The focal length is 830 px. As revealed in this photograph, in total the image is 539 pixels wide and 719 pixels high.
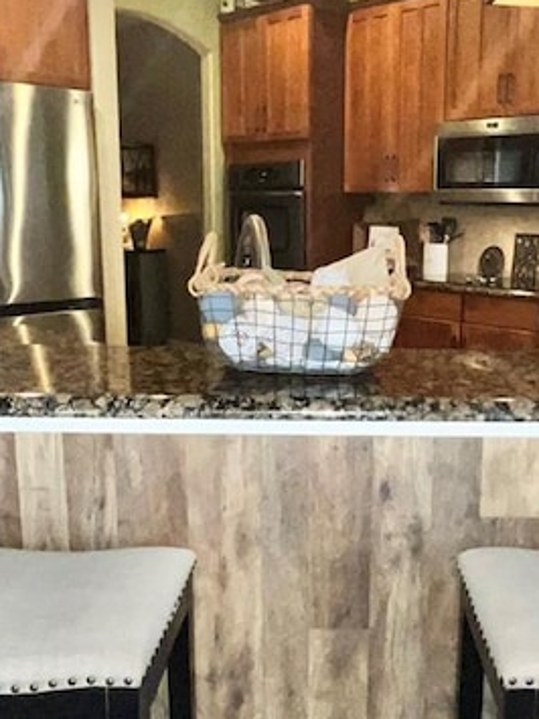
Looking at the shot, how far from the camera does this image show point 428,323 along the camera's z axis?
438cm

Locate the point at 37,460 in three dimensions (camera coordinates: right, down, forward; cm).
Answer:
(-38, 17, 141)

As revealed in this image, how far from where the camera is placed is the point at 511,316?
396 centimetres

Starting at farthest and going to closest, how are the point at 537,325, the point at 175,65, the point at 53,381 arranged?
1. the point at 175,65
2. the point at 537,325
3. the point at 53,381

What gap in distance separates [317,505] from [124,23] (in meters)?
5.15

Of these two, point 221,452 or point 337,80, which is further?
point 337,80

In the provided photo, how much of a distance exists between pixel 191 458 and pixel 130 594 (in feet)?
0.91

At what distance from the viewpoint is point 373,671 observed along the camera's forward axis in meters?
1.44

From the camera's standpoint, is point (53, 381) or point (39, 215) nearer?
point (53, 381)

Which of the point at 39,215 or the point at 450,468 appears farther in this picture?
the point at 39,215

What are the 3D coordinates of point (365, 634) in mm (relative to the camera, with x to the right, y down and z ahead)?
(170, 479, 1426)

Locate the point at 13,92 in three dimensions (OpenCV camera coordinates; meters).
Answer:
(-1.14, -1.21, 3.88)

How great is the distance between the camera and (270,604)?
143 cm

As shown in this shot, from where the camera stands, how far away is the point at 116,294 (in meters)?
4.41

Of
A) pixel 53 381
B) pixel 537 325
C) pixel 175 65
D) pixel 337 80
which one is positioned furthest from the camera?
pixel 175 65

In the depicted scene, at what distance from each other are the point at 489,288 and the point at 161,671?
10.7 ft

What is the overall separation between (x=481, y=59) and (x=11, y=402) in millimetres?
3659

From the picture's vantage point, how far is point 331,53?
15.9 ft

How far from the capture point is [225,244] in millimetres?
5763

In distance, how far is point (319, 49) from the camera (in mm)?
4768

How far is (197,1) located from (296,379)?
4.46 metres

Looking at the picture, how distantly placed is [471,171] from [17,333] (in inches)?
94.6

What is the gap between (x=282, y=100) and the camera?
16.1 feet
